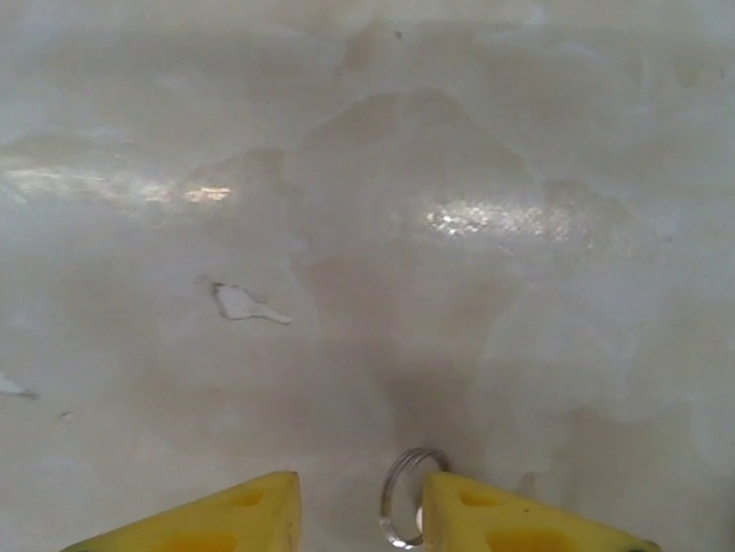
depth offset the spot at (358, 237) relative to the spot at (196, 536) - 1.4 inches
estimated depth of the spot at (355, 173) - 4.0 inches
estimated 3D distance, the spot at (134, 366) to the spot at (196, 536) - 1.9 inches
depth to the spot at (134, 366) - 4.2 inches
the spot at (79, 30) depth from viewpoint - 3.7 inches
